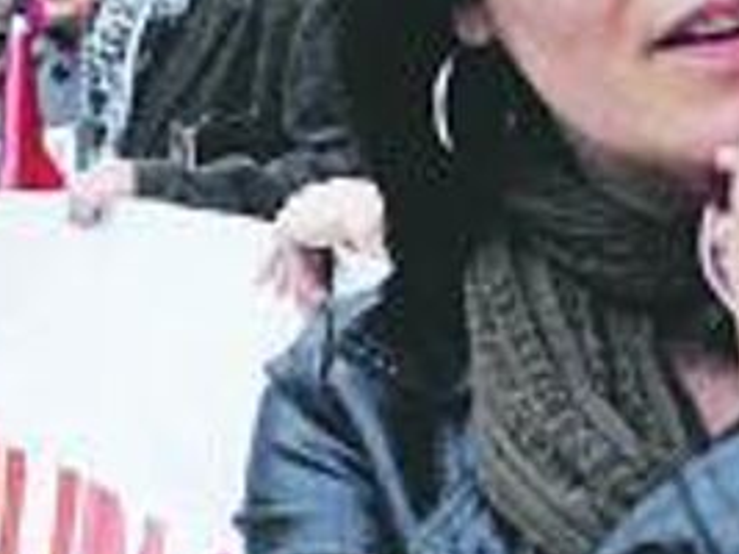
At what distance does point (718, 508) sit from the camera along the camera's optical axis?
117 cm

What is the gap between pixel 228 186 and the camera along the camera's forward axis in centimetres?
342

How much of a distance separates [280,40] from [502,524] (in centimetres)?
256

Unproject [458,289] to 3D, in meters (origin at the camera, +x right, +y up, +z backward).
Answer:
(0.04, -0.01, -1.45)

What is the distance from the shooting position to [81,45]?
461 cm

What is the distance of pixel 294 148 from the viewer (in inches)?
145

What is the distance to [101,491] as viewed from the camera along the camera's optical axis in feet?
9.29

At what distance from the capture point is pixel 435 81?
1.51m

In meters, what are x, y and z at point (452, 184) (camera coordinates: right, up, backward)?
(0.04, 0.05, -1.48)

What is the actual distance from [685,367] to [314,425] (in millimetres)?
214

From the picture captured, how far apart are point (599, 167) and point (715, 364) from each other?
133 millimetres

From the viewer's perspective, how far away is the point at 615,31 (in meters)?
1.37

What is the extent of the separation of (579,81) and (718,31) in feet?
0.25

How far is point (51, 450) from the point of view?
2986mm

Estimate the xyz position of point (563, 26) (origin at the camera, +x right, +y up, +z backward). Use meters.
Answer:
(0.09, 0.12, -1.39)

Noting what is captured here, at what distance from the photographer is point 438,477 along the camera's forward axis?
139cm

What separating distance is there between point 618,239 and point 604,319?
0.04 metres

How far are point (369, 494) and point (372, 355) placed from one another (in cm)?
8
